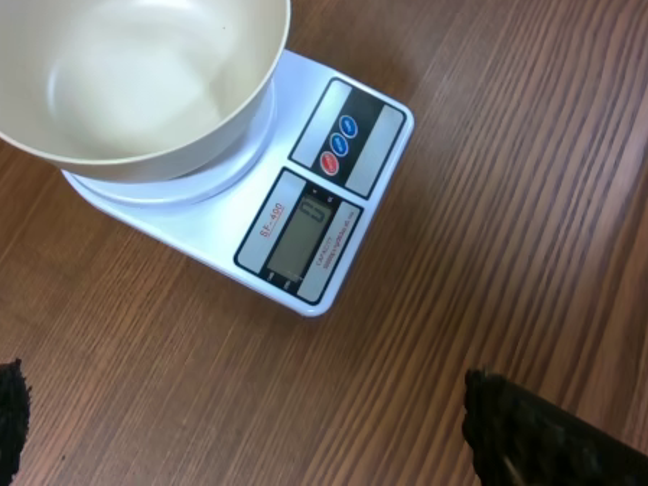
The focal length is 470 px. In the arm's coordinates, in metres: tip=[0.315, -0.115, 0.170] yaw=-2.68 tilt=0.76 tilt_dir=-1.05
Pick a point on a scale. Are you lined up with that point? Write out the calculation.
Scale: at (266, 214)
Where the gripper would land if it went straight down: (270, 381)
Error right in the image ≈ -0.003 m
Error up in the image ≈ 0.094 m
Image right, in the arm's axes = (cos(yaw), sin(yaw)) = (cos(-2.68), sin(-2.68)) = (-0.895, -0.445)
Image up, in the arm's axes = (-sin(yaw), cos(yaw)) = (0.445, -0.895)
Move = error right * image right + error up * image up = -0.003 * (-0.895, -0.445) + 0.094 * (0.445, -0.895) = (0.045, -0.083) m
New position = tip + move = (0.315, -0.115) + (0.045, -0.083) = (0.360, -0.198) m
Distance to move = sqrt(0.045^2 + (-0.083)^2) = 0.094 m
Lined up (within 0.02 m)? 0.094 >= 0.02, so no
